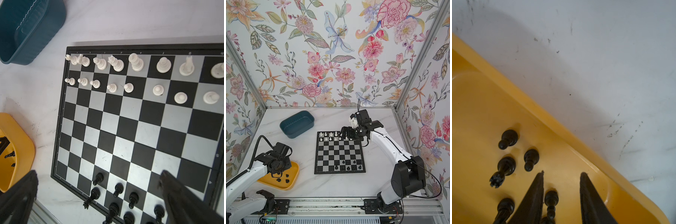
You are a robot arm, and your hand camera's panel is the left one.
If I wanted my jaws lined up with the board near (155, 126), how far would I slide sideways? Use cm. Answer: 9.8 centimeters to the right
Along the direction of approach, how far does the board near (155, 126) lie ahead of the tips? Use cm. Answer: 10.9 centimeters
